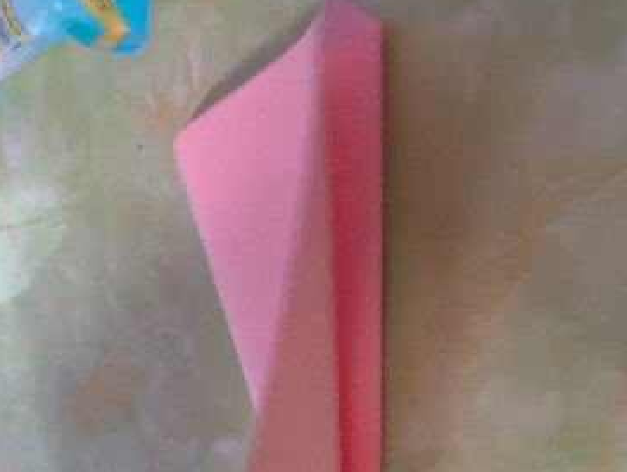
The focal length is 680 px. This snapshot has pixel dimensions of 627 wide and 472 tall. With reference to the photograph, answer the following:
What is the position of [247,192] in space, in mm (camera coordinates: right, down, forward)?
(-16, -11, 167)

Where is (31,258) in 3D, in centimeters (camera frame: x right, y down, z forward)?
(-11.9, 1.0, 28.7)

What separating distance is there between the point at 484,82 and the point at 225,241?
0.284ft

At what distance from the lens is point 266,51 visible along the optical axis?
0.154m

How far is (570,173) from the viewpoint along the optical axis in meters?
0.110

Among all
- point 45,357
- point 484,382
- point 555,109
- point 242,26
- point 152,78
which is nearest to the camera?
point 555,109

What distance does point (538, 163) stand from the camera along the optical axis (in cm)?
11.4

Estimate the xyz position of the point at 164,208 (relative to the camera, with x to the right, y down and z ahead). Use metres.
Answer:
(-0.044, -0.008, 0.201)

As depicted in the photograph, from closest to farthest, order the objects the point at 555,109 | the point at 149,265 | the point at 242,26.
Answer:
the point at 555,109 < the point at 242,26 < the point at 149,265

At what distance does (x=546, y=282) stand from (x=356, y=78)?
5.3cm

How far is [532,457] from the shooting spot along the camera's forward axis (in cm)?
13.0

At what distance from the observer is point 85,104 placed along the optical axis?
0.219m

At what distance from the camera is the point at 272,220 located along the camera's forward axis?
0.530 feet

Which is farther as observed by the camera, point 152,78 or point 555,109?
point 152,78

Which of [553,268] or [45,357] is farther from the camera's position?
[45,357]

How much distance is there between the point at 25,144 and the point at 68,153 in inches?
1.39

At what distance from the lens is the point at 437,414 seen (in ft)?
0.476

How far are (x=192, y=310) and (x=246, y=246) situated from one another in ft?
0.141

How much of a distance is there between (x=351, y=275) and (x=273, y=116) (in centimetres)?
4.0

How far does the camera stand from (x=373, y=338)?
0.147 metres

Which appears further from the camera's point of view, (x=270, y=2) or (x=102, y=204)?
(x=102, y=204)

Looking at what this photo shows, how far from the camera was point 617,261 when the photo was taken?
0.108 m

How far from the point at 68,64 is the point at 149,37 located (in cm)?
5.0
